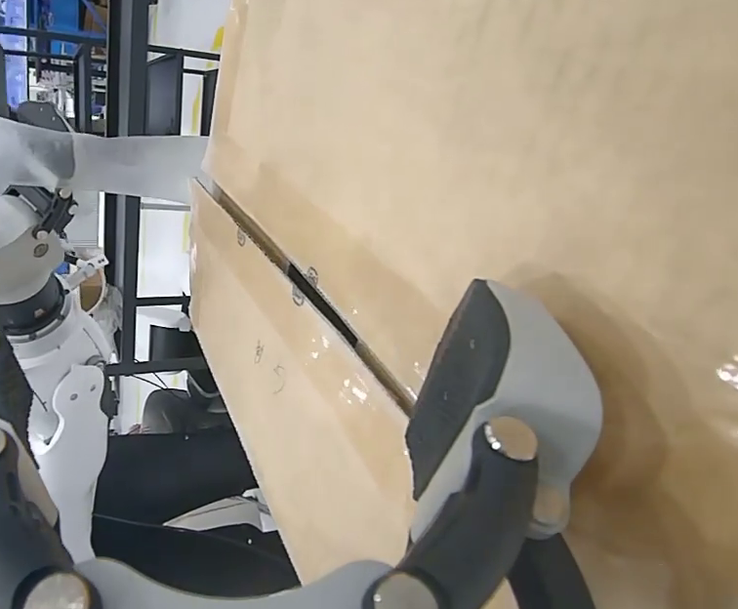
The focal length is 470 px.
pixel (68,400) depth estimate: 35.6 centimeters.
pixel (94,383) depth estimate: 36.8 centimeters.
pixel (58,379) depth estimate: 34.5 centimeters.
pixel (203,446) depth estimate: 85.9 centimeters.
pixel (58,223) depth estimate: 27.8 centimeters.
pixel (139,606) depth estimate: 5.8 centimeters.
